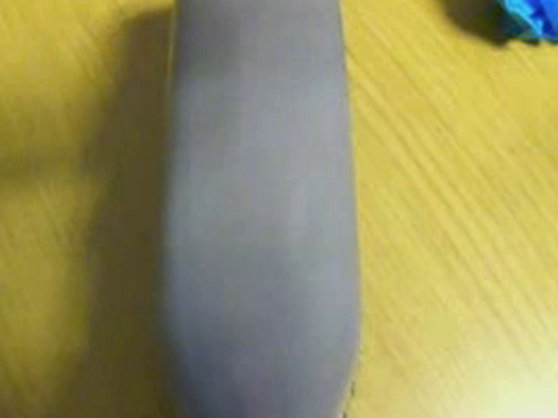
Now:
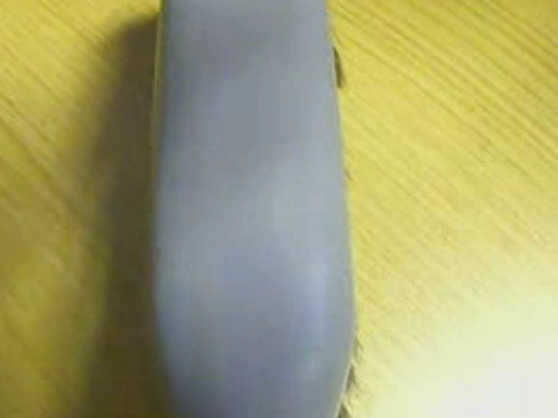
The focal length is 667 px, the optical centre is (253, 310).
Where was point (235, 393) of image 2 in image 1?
moved
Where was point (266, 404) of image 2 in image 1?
moved
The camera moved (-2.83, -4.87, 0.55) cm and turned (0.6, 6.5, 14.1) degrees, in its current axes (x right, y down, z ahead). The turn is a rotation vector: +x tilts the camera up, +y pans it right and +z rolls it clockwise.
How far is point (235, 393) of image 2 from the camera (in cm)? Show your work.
In image 1: it moved, so can't triangulate
Depth: about 10.0 cm
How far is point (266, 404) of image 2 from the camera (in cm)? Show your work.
In image 1: it moved, so can't triangulate
Depth: about 10.0 cm
